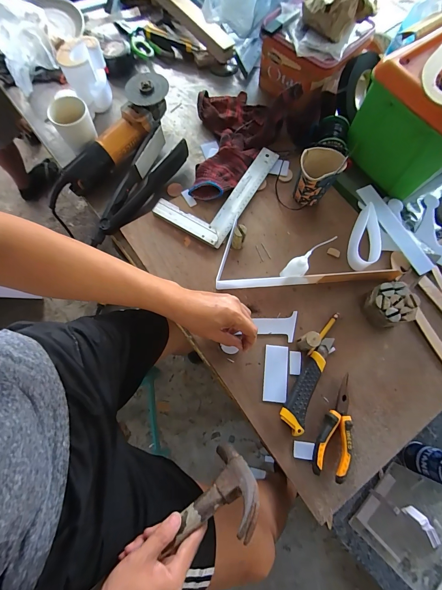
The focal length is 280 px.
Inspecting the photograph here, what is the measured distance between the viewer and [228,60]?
2.276 ft

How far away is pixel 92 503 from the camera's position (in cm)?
39.3

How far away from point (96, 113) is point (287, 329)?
644 mm

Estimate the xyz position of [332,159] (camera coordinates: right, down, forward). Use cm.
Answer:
(20.1, -24.3, 50.2)

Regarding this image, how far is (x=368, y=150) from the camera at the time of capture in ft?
1.911

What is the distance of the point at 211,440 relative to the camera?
1.116 m

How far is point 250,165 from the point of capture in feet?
1.918

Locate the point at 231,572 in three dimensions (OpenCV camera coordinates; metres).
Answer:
(0.017, 0.443, 0.446)

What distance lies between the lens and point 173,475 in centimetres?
48.6

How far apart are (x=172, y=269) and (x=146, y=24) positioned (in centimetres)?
66.9

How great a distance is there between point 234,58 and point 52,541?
98.8 centimetres

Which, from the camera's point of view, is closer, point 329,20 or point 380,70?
point 380,70

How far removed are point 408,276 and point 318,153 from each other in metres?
0.284

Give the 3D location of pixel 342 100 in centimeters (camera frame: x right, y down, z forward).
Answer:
(26.4, -42.4, 60.9)

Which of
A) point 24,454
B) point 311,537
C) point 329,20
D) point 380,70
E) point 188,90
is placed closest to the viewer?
point 24,454

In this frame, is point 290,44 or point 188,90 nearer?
point 290,44

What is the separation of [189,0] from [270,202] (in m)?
0.583

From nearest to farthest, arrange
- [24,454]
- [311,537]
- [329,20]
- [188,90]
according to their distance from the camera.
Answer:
[24,454], [329,20], [188,90], [311,537]

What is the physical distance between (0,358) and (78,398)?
119 mm

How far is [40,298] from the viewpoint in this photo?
120.8 centimetres

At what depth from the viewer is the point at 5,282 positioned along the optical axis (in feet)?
1.110

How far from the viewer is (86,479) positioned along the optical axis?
38.5 cm

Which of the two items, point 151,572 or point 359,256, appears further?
point 359,256
